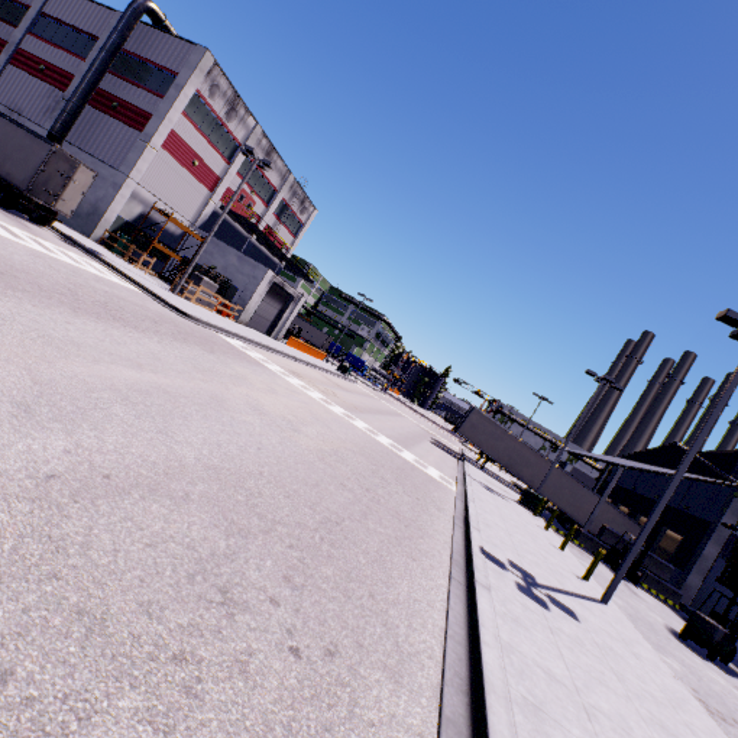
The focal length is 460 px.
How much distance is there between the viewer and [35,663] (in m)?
2.94

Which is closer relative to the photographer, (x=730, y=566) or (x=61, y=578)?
(x=61, y=578)

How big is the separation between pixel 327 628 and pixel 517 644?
3.73m

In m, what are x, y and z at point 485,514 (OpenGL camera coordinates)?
(4.27, -5.36, -17.95)

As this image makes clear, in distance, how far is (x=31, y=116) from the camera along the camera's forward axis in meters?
31.5

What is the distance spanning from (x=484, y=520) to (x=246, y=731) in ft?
46.4

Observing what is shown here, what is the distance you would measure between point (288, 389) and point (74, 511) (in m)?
15.8

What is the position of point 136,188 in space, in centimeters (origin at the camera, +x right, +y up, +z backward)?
(-1608, 1246, -3031)

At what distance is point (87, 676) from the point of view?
3081 millimetres

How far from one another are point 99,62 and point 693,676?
41.9m

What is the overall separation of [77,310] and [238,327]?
20.3 m

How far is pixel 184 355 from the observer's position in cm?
1420

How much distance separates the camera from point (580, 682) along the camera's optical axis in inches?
301

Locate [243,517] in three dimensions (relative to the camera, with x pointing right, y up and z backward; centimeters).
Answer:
(-177, -205, -652)

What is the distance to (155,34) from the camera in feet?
98.9

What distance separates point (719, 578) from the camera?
20.2 metres

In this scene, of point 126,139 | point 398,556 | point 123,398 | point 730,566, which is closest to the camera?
point 123,398

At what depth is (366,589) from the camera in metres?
6.77

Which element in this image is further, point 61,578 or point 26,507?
point 26,507

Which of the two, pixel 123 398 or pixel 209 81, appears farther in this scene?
pixel 209 81

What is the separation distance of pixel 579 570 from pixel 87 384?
1826cm

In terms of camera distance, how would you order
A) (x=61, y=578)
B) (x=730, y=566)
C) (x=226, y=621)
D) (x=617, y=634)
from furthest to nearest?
(x=730, y=566), (x=617, y=634), (x=226, y=621), (x=61, y=578)

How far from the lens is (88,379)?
7.73m
